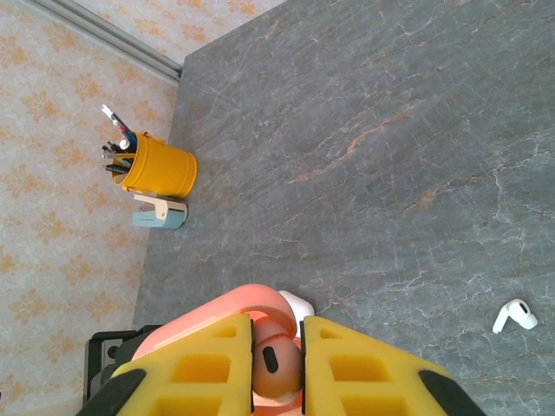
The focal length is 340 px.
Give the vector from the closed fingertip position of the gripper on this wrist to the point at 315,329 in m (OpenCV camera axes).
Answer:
(0.008, -0.006, -0.013)

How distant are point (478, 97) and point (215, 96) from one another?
451mm

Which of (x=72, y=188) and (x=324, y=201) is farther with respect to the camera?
(x=72, y=188)

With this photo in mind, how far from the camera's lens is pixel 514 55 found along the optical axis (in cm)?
30.9

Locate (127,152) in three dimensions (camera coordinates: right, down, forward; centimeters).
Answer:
(-24.4, -8.5, 53.9)

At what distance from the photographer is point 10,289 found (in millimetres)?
577

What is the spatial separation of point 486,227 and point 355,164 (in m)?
0.154

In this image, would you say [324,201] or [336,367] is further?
[324,201]

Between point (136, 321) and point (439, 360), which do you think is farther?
point (136, 321)

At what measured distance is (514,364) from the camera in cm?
26.1

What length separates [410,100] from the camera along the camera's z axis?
36.9cm

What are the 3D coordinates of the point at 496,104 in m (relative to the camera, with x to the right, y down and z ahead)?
(0.199, -0.093, 0.311)

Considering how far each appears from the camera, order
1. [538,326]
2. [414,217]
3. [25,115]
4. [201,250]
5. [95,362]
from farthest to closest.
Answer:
[25,115], [201,250], [414,217], [538,326], [95,362]

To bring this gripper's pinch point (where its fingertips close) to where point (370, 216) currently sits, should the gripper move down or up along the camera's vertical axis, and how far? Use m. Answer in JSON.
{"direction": "up", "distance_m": 0.023}

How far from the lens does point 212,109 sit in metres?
0.630

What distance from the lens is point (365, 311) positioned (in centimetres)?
35.0

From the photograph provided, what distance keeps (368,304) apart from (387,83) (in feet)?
0.822

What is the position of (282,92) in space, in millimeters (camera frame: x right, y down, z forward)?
(2, -170, 511)

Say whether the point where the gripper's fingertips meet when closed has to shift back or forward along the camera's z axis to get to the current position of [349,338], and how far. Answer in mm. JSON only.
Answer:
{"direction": "back", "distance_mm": 18}

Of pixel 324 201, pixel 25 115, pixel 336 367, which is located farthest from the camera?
pixel 25 115

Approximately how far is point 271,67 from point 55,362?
0.659m

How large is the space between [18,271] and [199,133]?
399mm

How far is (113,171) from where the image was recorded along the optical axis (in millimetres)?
584

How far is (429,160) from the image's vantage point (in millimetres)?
340

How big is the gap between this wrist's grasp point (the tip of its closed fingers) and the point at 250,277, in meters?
0.386

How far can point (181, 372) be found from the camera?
0.224 ft

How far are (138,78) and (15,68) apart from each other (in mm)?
225
